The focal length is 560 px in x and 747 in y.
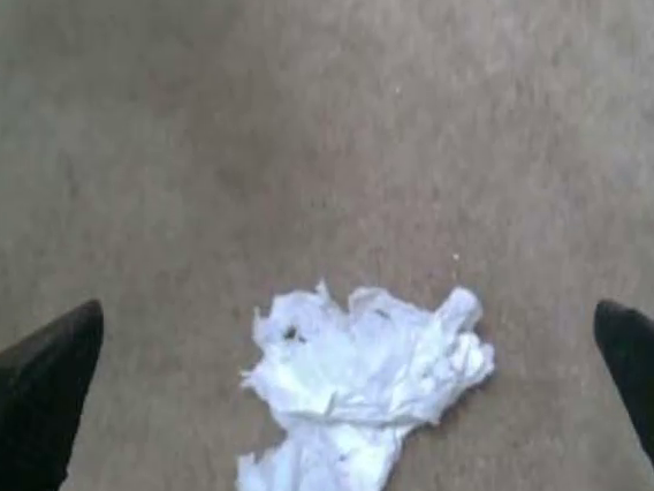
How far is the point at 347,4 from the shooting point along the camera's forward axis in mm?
252

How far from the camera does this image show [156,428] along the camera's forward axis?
0.189 metres

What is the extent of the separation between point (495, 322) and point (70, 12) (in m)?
0.217

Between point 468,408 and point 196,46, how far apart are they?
162mm

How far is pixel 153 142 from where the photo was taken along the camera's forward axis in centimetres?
23.4

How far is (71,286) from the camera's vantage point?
0.212 metres

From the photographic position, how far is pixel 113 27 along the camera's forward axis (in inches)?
10.20

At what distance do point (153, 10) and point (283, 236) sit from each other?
0.111 metres

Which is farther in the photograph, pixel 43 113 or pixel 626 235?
pixel 43 113

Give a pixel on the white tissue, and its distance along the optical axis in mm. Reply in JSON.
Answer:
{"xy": [355, 405], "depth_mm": 181}

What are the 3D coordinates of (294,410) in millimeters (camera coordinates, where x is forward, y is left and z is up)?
(186, 11, -42)

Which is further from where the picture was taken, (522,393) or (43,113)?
(43,113)

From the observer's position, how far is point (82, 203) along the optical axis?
0.226 m

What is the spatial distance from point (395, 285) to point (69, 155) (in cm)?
14.2

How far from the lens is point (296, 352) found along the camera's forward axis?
0.644 feet

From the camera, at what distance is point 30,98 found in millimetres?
249

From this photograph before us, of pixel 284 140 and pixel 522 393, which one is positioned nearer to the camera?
pixel 522 393

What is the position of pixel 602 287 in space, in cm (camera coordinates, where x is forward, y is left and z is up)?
(19.6, -9.3, -1.1)
